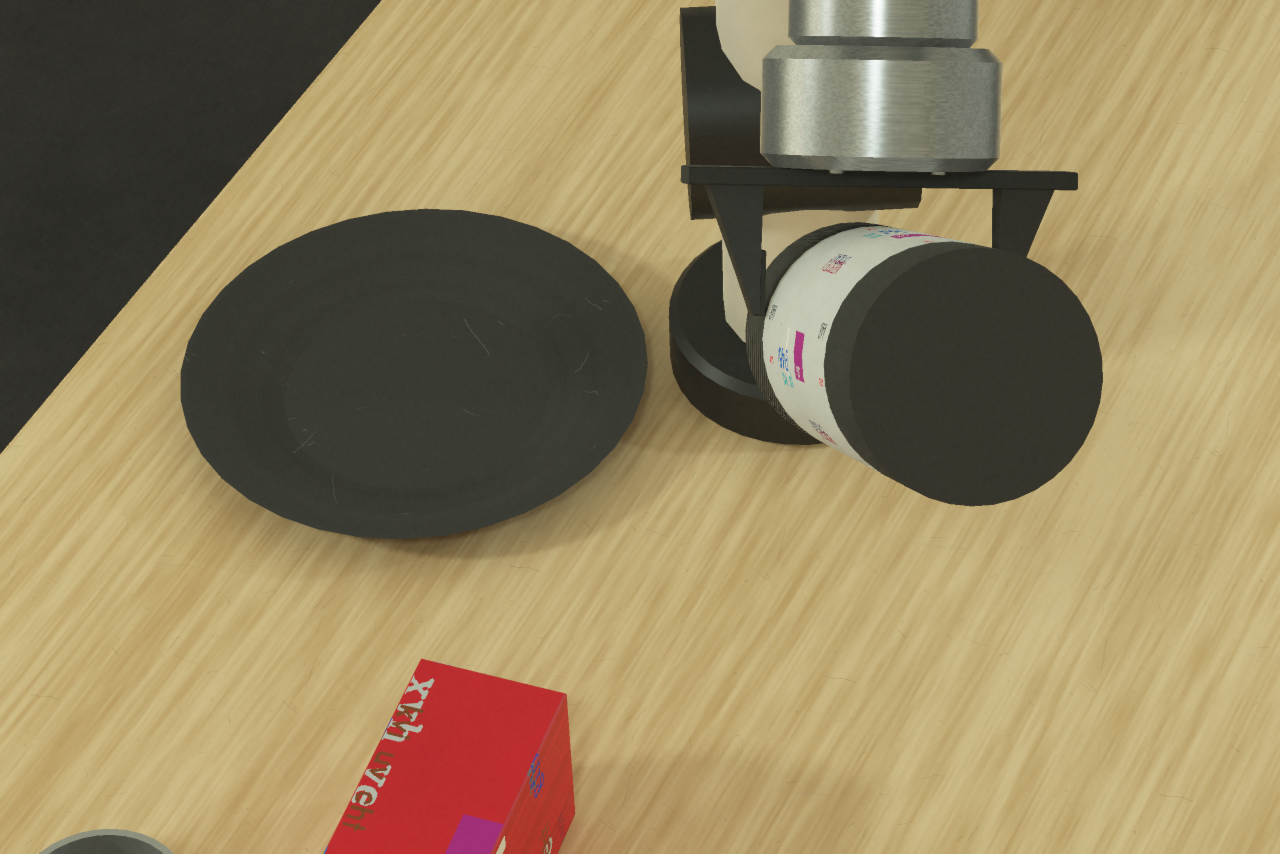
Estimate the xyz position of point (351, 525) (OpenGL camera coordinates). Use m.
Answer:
(-0.129, -0.044, -1.670)

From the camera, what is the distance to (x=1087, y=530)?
1680 mm

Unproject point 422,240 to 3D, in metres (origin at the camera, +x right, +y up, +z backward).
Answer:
(-0.105, 0.090, -1.805)

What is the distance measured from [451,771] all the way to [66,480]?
31.8cm

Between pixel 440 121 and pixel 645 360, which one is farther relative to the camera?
pixel 440 121

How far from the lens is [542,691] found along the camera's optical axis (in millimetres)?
1520

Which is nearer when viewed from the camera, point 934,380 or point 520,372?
point 934,380

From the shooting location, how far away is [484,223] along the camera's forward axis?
71.09 inches

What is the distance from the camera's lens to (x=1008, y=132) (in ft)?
6.133

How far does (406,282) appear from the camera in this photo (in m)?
1.796

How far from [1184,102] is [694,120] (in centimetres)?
37.3

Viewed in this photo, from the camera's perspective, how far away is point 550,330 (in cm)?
177.0

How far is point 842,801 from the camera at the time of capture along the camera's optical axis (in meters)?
1.576

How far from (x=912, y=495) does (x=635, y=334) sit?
0.154 m

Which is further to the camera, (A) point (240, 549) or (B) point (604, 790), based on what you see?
(A) point (240, 549)

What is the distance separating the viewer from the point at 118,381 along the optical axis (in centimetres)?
176.6

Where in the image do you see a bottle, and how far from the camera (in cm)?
(928, 359), 109.3 cm

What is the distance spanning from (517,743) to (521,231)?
1.222ft
